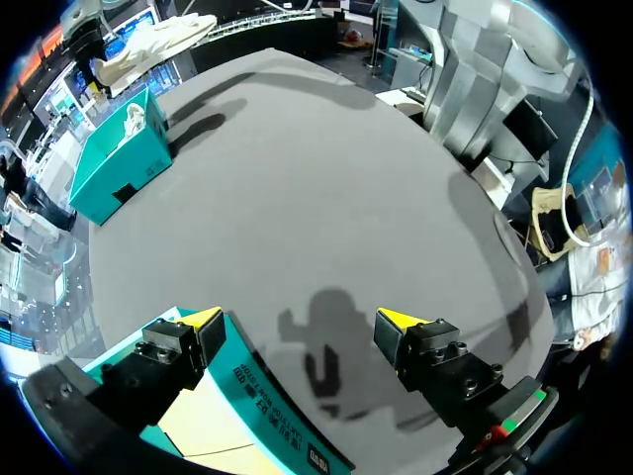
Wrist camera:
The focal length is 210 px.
[request] In this picture, how far from the camera is the spot at pixel 172,162 (centimetres)? Digits only.
[reply] 42.8
[request] What's the distance to the spot at pixel 335,246 from the camera position (centimetres)? Digits only.
[reply] 33.9
[request] Which is closest to the camera between the spot at pixel 438,209 and the spot at pixel 381,75?
[reply] spot at pixel 438,209
[request] Which sits closer to the camera, the spot at pixel 361,67 or the spot at pixel 193,242, in this frame?
[reply] spot at pixel 193,242
[request] What's the straight distance from the spot at pixel 361,67 over to the spot at pixel 172,162 (centimetres)? Digits only.
[reply] 269.5
[request] Less than 33 cm from the camera: is that where the spot at pixel 204,144 is?
[reply] no
[request] How far would I have to move to get from the spot at pixel 193,242 to the spot at pixel 335,246 in a straight line (centimetres)? Digits only.
[reply] 25.8
